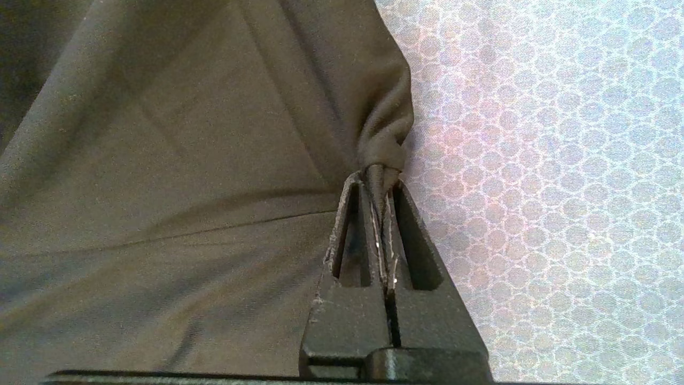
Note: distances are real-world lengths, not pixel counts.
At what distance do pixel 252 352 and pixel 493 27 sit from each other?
0.514ft

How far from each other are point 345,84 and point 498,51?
0.057m

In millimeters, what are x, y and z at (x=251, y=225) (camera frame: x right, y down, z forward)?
(-38, 13, 143)

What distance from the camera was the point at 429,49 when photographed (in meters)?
0.127

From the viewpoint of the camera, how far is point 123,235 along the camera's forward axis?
15.1cm

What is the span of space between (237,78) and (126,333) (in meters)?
0.127

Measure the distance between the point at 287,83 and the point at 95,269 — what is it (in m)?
0.122

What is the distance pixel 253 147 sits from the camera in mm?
137

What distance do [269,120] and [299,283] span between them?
0.067 m

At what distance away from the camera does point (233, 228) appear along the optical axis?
14.4 centimetres

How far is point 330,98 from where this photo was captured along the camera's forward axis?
0.127m

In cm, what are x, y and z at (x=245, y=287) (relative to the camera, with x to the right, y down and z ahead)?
(-4.2, 4.0, 14.6)

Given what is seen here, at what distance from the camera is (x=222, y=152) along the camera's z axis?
0.140 meters

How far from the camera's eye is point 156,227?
0.148 meters

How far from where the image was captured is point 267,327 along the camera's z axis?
0.143 metres

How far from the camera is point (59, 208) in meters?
0.156

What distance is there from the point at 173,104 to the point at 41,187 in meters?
0.075

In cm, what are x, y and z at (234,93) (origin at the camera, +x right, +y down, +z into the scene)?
(-4.3, -4.0, 13.6)
